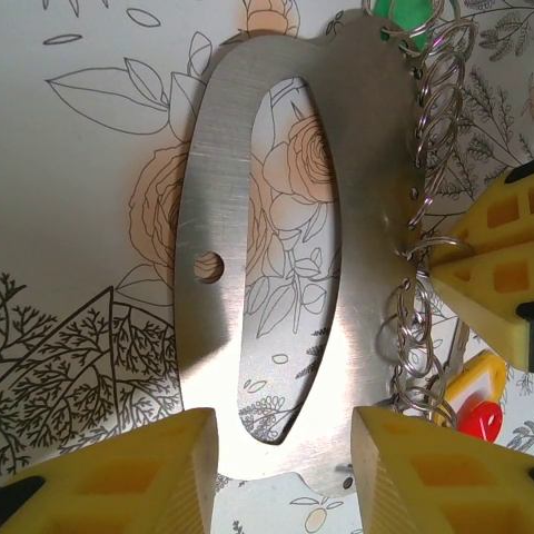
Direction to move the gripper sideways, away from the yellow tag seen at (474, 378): left.
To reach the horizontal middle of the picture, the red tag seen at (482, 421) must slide left.
